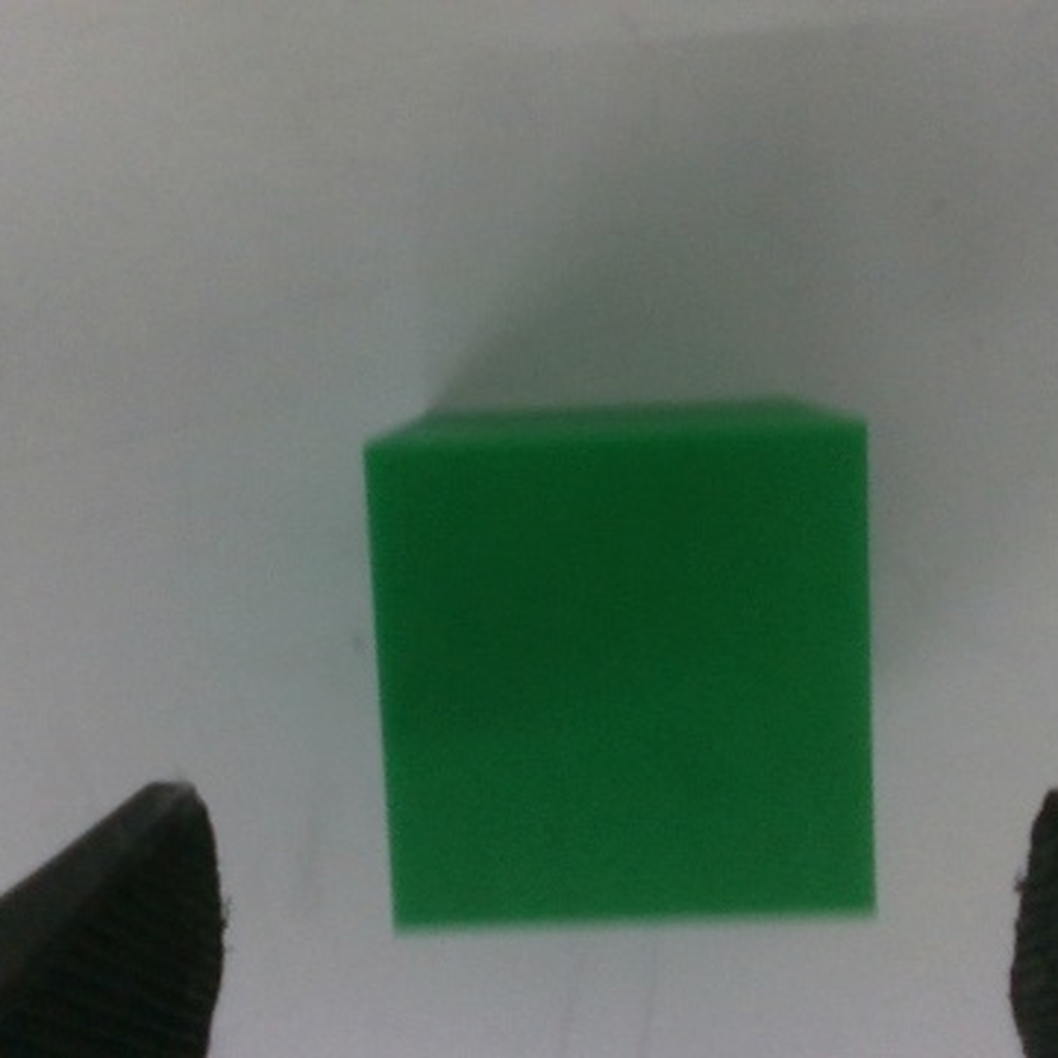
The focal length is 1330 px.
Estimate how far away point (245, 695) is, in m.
0.183
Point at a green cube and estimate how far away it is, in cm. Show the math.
Position in the image: (618, 674)
Endpoints: (380, 673), (867, 655)
Apparent size = √((867 − 380)² + (673 − 655)²) = 487 px
True size ≈ 5.1 cm
Distance from the camera = focal length × true size ÷ apparent size = 1330 × 5.1 ÷ 487 = 13.9 cm
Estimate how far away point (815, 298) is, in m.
0.173
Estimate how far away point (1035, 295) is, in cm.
17.3
